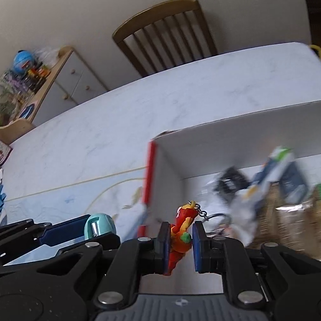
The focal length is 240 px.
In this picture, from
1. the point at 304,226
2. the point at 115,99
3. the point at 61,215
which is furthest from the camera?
the point at 115,99

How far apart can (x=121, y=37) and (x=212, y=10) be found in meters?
0.468

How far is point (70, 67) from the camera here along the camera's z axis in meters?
1.174

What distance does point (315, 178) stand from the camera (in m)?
0.285

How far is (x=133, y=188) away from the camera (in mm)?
441

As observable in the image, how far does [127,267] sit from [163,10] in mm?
1131

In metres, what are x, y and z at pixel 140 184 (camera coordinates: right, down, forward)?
(-0.037, 0.044, 0.437)

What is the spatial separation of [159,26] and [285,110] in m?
1.007

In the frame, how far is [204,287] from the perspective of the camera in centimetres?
28.3

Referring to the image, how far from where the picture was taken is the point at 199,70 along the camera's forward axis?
1.778 ft

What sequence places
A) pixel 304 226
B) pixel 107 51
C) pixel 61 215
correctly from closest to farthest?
pixel 304 226, pixel 61 215, pixel 107 51

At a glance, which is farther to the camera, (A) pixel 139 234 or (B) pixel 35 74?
(B) pixel 35 74

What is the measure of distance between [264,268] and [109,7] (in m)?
1.288

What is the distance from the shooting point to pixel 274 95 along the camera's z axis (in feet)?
1.308

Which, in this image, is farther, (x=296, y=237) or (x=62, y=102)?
(x=62, y=102)

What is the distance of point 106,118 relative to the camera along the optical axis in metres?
0.615

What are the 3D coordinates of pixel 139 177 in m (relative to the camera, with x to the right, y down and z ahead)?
(-0.039, 0.031, 0.447)

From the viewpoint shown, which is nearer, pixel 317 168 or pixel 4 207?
pixel 317 168

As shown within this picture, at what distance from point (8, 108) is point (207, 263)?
125.1 centimetres

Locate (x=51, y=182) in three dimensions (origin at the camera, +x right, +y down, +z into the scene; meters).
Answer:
(-0.291, 0.057, 0.590)

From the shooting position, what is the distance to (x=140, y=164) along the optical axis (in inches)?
18.34

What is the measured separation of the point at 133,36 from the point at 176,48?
22.7cm

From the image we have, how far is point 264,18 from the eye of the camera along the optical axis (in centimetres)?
99.6
